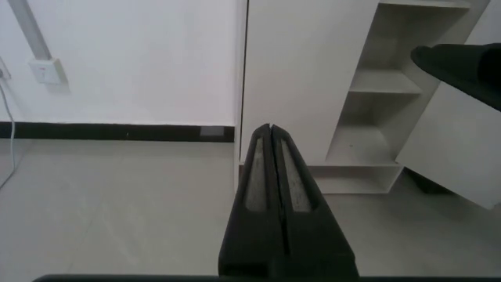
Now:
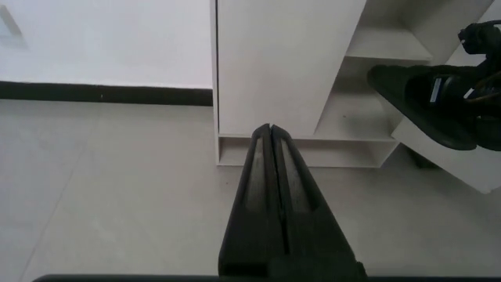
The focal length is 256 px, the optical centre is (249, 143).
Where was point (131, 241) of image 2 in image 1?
[158, 266]
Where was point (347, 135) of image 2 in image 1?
[355, 161]
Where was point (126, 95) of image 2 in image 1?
[151, 132]
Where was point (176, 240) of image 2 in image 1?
[202, 264]
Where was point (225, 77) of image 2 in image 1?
[250, 109]
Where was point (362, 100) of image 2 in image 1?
[365, 131]
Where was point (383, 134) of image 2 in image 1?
[387, 160]
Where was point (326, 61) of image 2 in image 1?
[334, 95]
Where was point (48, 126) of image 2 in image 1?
[79, 161]
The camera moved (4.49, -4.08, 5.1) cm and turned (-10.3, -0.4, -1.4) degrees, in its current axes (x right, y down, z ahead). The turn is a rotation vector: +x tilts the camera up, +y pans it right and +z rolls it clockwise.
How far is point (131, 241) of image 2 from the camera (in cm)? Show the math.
Same point in image 1: (158, 266)
Lens distortion: small
Without the rotation = (158, 266) rotated by (10.3, 0.4, 1.4) degrees = (164, 211)
Disparity in x = 164 − 131 = 33 px
Pixels from centre = 164 − 249 = -85 px
Depth = (focal length × move right − pixels from centre × move ahead) ÷ disparity = (256 × 4.49 − (-85) × 5.1) ÷ 33 = (1149.44 − (-433.5)) ÷ 33 = 1582.94 ÷ 33 = 48.0 cm
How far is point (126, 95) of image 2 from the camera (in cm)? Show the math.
Same point in image 1: (151, 132)
Lens distortion: small
Without the rotation = (151, 132) rotated by (10.3, 0.4, 1.4) degrees = (151, 83)
Disparity in x = 151 − 126 = 25 px
Pixels from centre = 151 − 249 = -98 px
Depth = (focal length × move right − pixels from centre × move ahead) ÷ disparity = (256 × 4.49 − (-98) × 5.1) ÷ 25 = (1149.44 − (-499.8)) ÷ 25 = 1649.24 ÷ 25 = 66.0 cm
